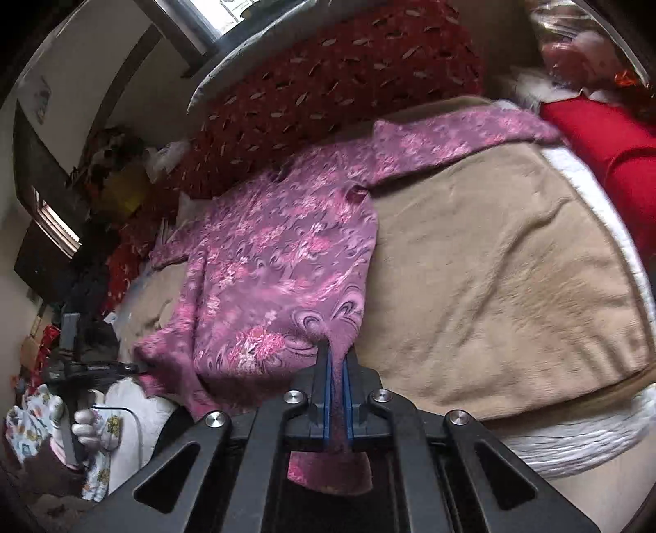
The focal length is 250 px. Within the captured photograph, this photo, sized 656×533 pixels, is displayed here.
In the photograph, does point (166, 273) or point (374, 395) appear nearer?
point (374, 395)

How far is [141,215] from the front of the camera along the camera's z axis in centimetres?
95.6

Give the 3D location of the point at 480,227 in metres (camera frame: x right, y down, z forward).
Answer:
(0.162, -0.057, 0.236)

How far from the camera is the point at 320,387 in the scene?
3.57 inches

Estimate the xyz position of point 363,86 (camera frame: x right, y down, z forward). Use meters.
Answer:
(0.080, -0.479, 0.487)

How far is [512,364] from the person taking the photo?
0.165 metres

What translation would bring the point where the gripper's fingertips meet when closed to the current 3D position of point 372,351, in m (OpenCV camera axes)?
(0.039, 0.032, 0.102)

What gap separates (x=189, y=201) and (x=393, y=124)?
80.7 centimetres

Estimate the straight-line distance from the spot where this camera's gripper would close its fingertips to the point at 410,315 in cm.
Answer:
12.9

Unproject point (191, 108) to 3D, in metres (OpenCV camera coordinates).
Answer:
(-0.416, -0.512, 0.536)

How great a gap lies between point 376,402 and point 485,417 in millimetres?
161

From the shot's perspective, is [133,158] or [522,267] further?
[133,158]

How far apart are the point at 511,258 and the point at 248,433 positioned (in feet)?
0.841

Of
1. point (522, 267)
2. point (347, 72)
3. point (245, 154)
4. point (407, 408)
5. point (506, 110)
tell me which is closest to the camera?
point (407, 408)

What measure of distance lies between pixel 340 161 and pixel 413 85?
309mm

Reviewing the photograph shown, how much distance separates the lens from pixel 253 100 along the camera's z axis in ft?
1.833

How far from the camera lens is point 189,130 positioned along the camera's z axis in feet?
2.560

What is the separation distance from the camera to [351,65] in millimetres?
447

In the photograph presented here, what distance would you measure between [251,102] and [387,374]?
74.3 cm

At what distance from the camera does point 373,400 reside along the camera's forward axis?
7.8 cm

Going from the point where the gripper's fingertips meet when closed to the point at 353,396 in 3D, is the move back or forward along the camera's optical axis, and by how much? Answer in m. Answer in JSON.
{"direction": "back", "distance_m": 0.045}

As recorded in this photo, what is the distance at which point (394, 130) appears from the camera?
1.361ft

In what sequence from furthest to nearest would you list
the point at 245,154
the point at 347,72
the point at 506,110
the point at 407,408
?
the point at 245,154, the point at 347,72, the point at 506,110, the point at 407,408

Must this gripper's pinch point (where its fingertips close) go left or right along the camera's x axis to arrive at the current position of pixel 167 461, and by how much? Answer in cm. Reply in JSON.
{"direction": "left", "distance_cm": 4.6}

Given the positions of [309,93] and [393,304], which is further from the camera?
[309,93]

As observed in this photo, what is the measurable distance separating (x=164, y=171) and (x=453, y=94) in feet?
3.439

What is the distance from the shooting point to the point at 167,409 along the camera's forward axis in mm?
372
